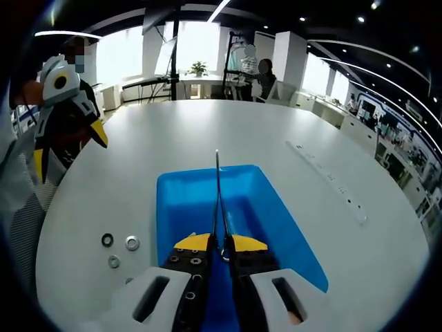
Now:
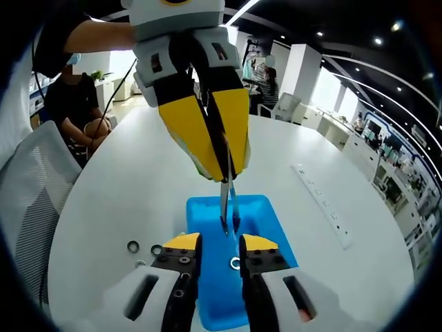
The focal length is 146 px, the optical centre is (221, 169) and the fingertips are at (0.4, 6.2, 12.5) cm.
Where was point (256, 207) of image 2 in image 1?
[247, 180]
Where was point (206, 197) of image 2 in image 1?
[183, 171]
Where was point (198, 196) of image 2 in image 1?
[172, 171]
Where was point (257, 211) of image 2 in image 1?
[250, 185]
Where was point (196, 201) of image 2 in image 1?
[170, 178]
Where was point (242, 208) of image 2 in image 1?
[230, 182]
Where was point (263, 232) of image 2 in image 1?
[259, 209]
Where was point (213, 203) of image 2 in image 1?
[192, 178]
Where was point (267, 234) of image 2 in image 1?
[264, 211]
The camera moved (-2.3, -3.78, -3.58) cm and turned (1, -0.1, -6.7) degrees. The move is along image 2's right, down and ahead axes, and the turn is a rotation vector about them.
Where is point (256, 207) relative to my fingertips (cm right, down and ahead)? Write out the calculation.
Same point in image 1: (247, 180)
Lens distortion: too large to triangulate
Depth by eye ≈ 22.3 cm
Right of the camera ≈ 5.5 cm
Down from the camera ≈ 6.1 cm
Offset = (right, down, depth) - fingertips = (5.5, 6.1, 22.3) - (0.4, 6.2, 12.5) = (5.1, -0.1, 9.8) cm
Between the fingers? no
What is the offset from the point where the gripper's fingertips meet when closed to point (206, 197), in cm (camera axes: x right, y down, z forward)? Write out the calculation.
Same point in image 1: (183, 171)
Lens distortion: small
Without the rotation = (183, 171) rotated by (-1, 0.1, 6.7) degrees = (183, 169)
Shift in y = 169 - 197 = -28 px
Pixels from centre = 169 - 169 = 0 px
Depth = (focal length · move down - pixels from centre · move ahead) / shift = (146 · (-3.78) - 0 · (-3.58)) / (-28) = (-551.88 - 0) / (-28) = -551.88 / (-28) = 19.7 cm
Right of the camera = (x - centre x) · depth / focal length = (206 - 221) · 19.7 / 146 = -2.0 cm
Down from the camera = (y - centre y) · depth / focal length = (197 - 169) · 19.7 / 146 = 3.8 cm
Offset = (right, down, depth) - fingertips = (-2.0, 3.8, 19.7) - (0.4, 6.2, 12.5) = (-2.4, -2.4, 7.2) cm
Between the fingers? no
